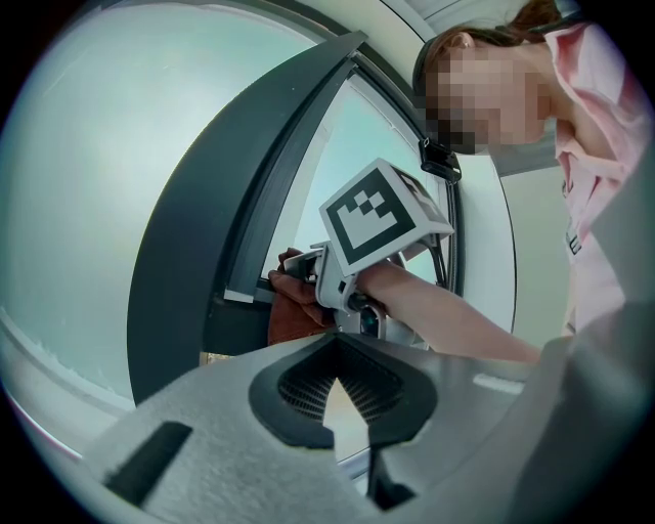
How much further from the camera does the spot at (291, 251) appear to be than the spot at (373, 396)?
about 0.155 m

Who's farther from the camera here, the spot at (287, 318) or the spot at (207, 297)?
the spot at (287, 318)

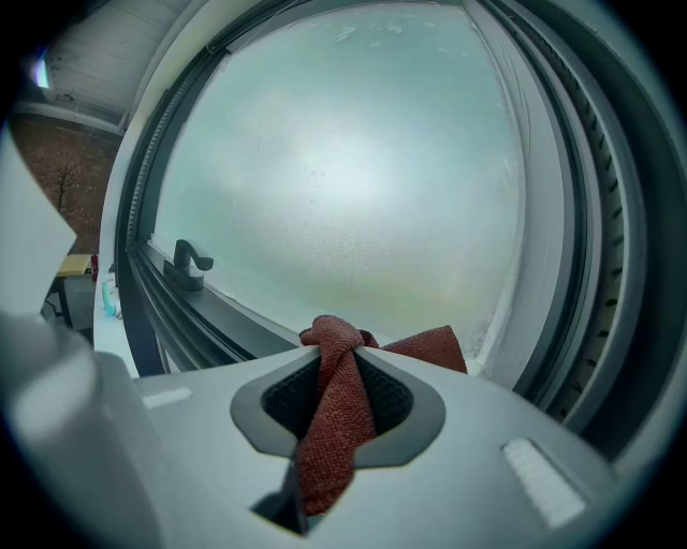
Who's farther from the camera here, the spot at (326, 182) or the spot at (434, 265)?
the spot at (326, 182)

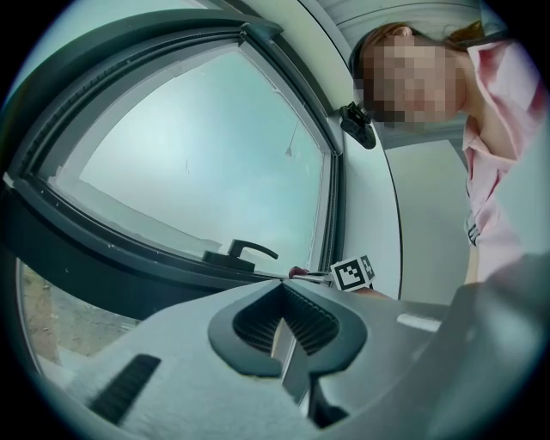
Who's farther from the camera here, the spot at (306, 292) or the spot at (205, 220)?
the spot at (205, 220)

